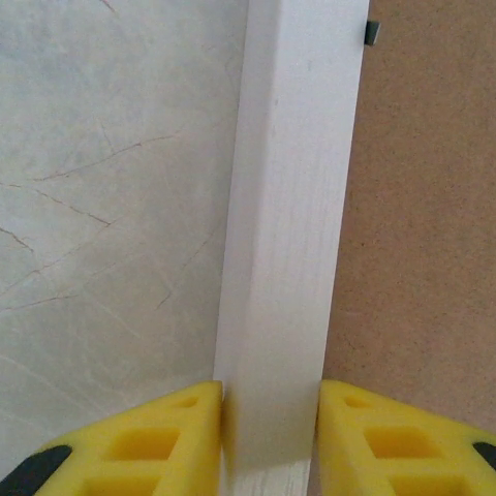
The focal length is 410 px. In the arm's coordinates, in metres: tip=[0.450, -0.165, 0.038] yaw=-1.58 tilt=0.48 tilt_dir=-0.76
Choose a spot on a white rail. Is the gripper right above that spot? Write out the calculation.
White rail: at (283, 207)
Going straight down, the gripper lands at: (270, 402)
Offset right in the image ≈ 0.000 m
Offset up in the image ≈ 0.044 m
Image right, in the arm's axes = (cos(yaw), sin(yaw)) = (cos(-1.58), sin(-1.58)) = (-0.009, -1.000)
Image up, in the arm's axes = (-sin(yaw), cos(yaw)) = (1.000, -0.009)
Move = offset right × image right + offset up × image up = 0.000 × (-0.009, -1.000) + 0.044 × (1.000, -0.009) = (0.044, 0.000) m
New position = tip + move = (0.450, -0.165) + (0.044, 0.000) = (0.494, -0.165) m
Distance to move = √(0.044² + 0.000²) = 0.044 m
Lined up (within 0.02 m)? 0.044 ≥ 0.02, so no
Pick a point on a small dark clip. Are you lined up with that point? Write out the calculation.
Small dark clip: at (371, 33)
Going straight down, the gripper lands at: (270, 402)
Offset right in the image ≈ 0.016 m
Offset up in the image ≈ 0.078 m
Image right, in the arm's axes = (cos(yaw), sin(yaw)) = (cos(-1.58), sin(-1.58)) = (-0.009, -1.000)
Image up, in the arm's axes = (-sin(yaw), cos(yaw)) = (1.000, -0.009)
Move = offset right × image right + offset up × image up = 0.016 × (-0.009, -1.000) + 0.078 × (1.000, -0.009) = (0.078, -0.017) m
New position = tip + move = (0.450, -0.165) + (0.078, -0.017) = (0.528, -0.182) m
Distance to move = √(0.078² + (-0.017)²) = 0.080 m
Lined up (within 0.02 m)? 0.080 ≥ 0.02, so no
